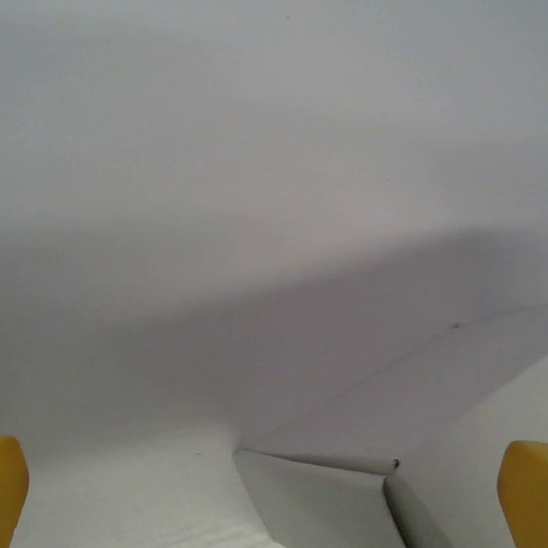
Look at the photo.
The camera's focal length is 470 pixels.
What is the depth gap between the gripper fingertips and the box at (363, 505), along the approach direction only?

Estimated 15 millimeters.

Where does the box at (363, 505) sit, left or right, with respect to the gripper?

Easy: right.

